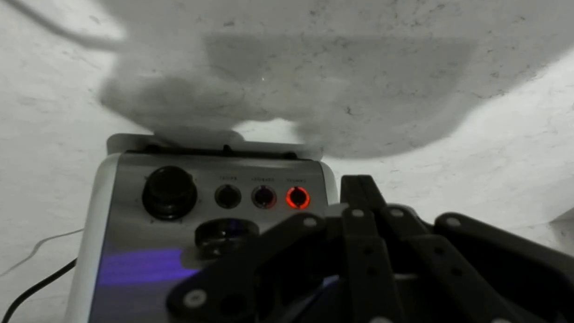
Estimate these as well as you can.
farther target (the surface at (x=570, y=219), the toaster at (x=146, y=234)): The surface at (x=570, y=219)
the surface at (x=128, y=85) depth estimate: 19.5 centimeters
nearest pick (the surface at (x=403, y=30), the surface at (x=7, y=279)): The surface at (x=403, y=30)
